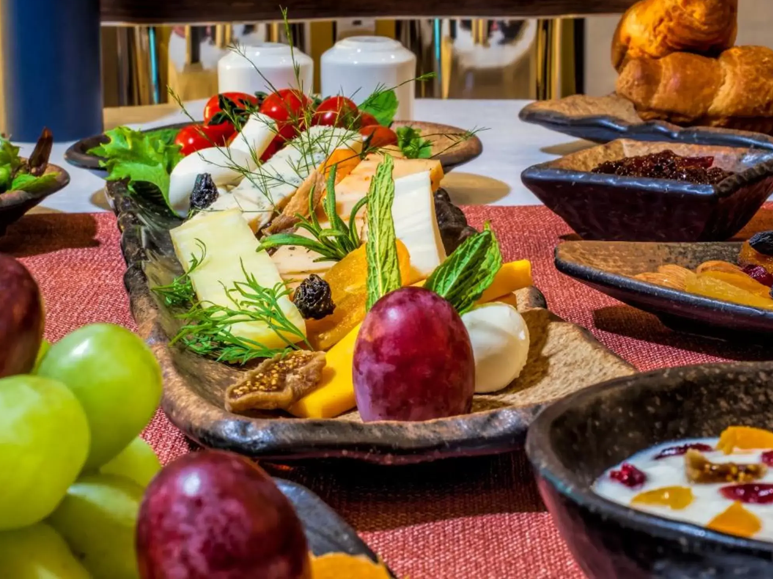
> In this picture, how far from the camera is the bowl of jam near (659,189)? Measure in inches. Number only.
41.1
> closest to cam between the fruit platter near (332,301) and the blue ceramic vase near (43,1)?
fruit platter
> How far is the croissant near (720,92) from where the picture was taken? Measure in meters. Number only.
1.320
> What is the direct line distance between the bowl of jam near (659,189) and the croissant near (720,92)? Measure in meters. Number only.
0.296
